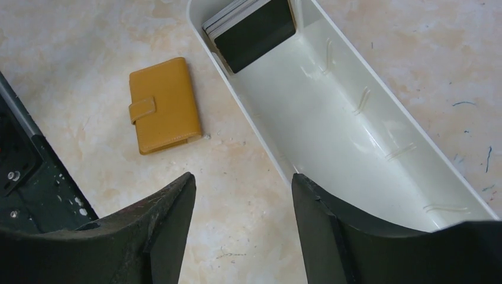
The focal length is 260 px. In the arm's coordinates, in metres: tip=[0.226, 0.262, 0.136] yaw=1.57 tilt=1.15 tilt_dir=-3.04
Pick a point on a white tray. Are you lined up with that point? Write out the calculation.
White tray: at (340, 134)
Spot straight below the gripper: (273, 194)
Offset right in the image ~ 0.071 m
Offset up in the image ~ 0.059 m
Image right, in the arm's axes = (cos(yaw), sin(yaw)) = (cos(1.57), sin(1.57)) = (0.001, 1.000)
Image up, in the arm's axes = (-sin(yaw), cos(yaw)) = (-1.000, 0.001)
Move = offset right * image right + offset up * image up = 0.071 * (0.001, 1.000) + 0.059 * (-1.000, 0.001) = (-0.059, 0.071) m
New position = tip + move = (0.226, 0.262) + (-0.059, 0.071) = (0.167, 0.333) m
Length of the move = sqrt((-0.059)**2 + 0.071**2) = 0.092 m
Lined up (within 0.02 m)? 0.092 >= 0.02, so no
